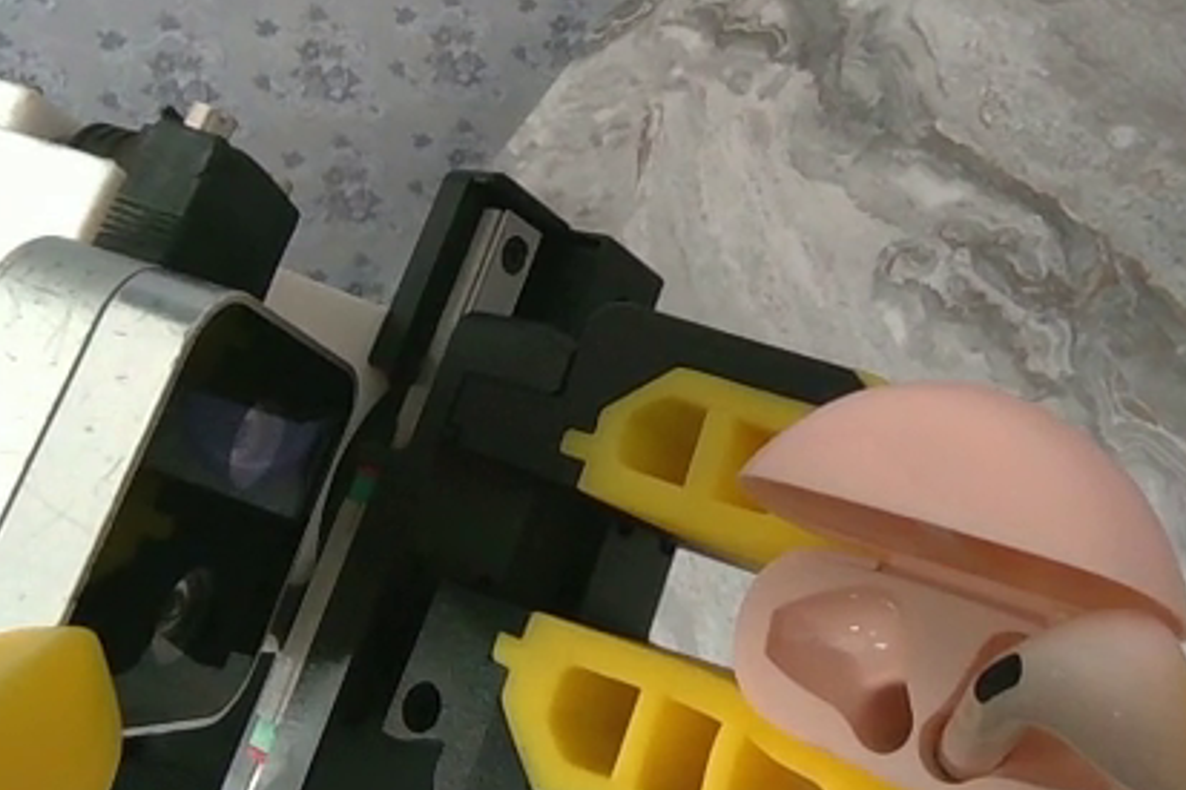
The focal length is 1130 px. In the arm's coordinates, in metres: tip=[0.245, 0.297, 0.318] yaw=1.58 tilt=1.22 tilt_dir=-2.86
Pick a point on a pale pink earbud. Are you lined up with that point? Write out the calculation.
Pale pink earbud: pixel (1098, 679)
Spot straight below the gripper: (867, 760)
Error right in the picture ~ 0.027 m
Error up in the picture ~ 0.001 m
Picture right, in the arm's axes = (cos(yaw), sin(yaw)) = (cos(1.58), sin(1.58)) = (-0.009, 1.000)
Picture up, in the arm's axes = (-sin(yaw), cos(yaw)) = (-1.000, -0.009)
Move = error right * picture right + error up * picture up = 0.027 * (-0.009, 1.000) + 0.001 * (-1.000, -0.009) = (-0.001, 0.027) m
Goal = tip + move = (0.245, 0.297) + (-0.001, 0.027) = (0.244, 0.324) m
Distance to move = sqrt((-0.001)**2 + 0.027**2) = 0.027 m
Lined up (within 0.02 m)? 0.027 >= 0.02, so no
